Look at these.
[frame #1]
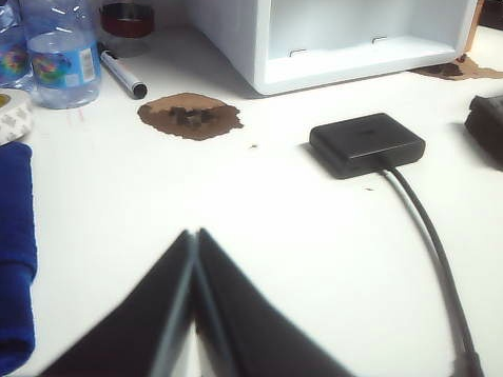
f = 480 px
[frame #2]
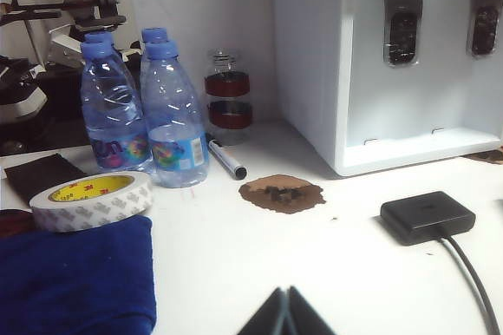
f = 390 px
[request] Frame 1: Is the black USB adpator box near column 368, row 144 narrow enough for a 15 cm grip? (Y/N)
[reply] Y
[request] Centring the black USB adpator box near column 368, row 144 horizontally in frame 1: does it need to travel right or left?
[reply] left
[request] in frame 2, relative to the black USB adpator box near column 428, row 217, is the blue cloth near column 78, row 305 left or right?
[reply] left
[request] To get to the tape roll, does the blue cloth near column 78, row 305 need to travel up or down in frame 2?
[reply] up
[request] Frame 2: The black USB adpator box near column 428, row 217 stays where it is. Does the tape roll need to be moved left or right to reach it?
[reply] right
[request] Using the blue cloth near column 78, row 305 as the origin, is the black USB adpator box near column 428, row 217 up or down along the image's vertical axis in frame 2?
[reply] up
